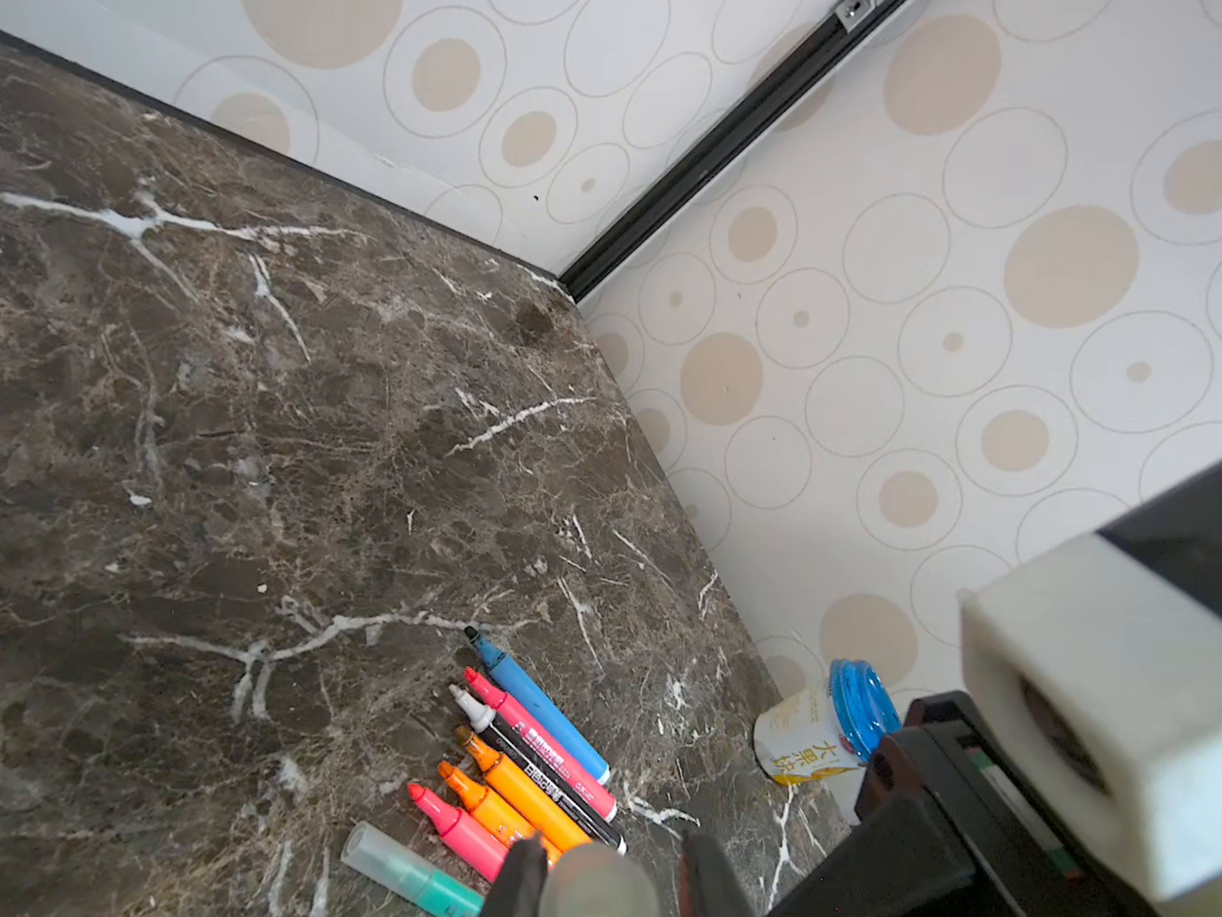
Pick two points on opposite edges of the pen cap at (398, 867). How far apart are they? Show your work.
Real size ≈ 3.8 cm
Opposite edges: (348, 838), (428, 885)
Apparent size = √((428 - 348)² + (885 - 838)²) = 93 px
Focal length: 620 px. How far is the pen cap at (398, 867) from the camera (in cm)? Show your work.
Distance = focal length · real size / apparent size = 620 · 3.8 / 93 = 25.3 cm
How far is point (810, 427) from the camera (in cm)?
71.8
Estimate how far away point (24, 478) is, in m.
0.225
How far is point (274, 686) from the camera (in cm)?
26.1
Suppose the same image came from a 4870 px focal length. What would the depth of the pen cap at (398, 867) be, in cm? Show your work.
Distance = focal length · real size / apparent size = 4870 · 3.8 / 93 = 199.0 cm
